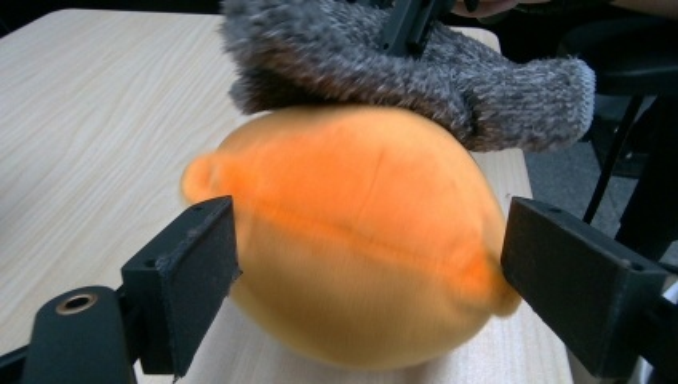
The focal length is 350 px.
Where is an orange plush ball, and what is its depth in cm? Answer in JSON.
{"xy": [370, 224], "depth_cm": 10.3}
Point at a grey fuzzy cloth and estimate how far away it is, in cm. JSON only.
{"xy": [303, 44], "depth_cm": 10.6}
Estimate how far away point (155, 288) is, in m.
0.06
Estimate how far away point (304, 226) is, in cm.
9.1
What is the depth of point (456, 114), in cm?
12.9
